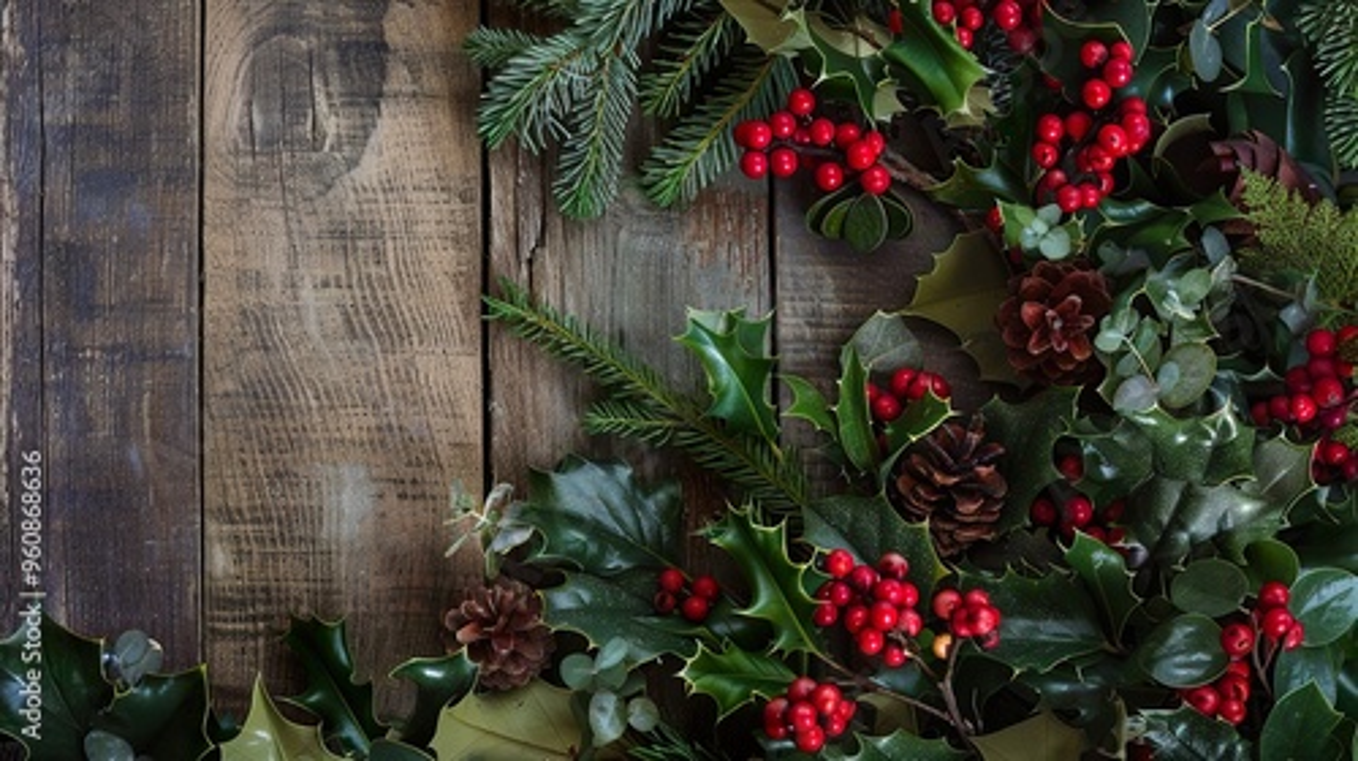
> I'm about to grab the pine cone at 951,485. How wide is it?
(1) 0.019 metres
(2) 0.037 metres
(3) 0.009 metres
(2)
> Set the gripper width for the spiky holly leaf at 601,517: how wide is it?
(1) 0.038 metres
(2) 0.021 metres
(1)
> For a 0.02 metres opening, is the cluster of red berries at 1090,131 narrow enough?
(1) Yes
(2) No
(2)
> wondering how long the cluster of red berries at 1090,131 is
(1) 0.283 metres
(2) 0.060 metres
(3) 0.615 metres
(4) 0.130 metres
(2)
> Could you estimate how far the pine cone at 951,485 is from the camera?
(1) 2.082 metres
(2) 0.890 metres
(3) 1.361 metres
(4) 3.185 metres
(2)
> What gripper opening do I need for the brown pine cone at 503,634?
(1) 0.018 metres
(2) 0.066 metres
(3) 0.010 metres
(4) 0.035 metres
(4)
